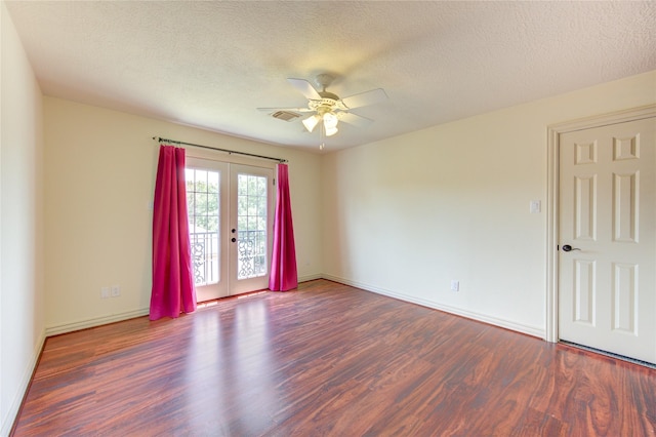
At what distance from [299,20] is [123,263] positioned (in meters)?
3.30

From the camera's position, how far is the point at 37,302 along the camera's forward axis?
100 inches

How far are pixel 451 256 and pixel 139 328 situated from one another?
3.82 meters

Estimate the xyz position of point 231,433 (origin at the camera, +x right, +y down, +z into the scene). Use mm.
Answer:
(-572, 1269, 1625)

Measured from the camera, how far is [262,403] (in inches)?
74.2

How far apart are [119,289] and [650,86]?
565cm

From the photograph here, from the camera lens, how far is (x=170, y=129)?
363 cm

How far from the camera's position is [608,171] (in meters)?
2.53

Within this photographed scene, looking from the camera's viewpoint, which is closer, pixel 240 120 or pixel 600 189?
pixel 600 189

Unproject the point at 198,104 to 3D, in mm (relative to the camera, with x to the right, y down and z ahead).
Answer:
(-1412, -1245, 2996)

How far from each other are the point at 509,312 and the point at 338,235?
2.89 metres

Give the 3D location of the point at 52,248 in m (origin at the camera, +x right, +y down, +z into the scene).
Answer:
(-2.88, 0.32, 2.88)

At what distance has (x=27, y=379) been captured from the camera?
6.74 feet

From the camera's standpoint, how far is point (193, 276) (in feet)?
12.1

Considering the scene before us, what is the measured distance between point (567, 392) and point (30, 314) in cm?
423

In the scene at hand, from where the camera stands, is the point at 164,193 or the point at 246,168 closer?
the point at 164,193

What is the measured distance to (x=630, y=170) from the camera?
2.43 metres

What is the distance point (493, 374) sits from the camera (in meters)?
2.23

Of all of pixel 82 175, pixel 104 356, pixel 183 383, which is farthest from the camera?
pixel 82 175

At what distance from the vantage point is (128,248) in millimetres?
3340

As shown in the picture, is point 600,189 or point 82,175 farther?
point 82,175

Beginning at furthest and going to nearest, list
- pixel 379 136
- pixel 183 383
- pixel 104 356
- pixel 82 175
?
1. pixel 379 136
2. pixel 82 175
3. pixel 104 356
4. pixel 183 383

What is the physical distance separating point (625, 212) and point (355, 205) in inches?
129
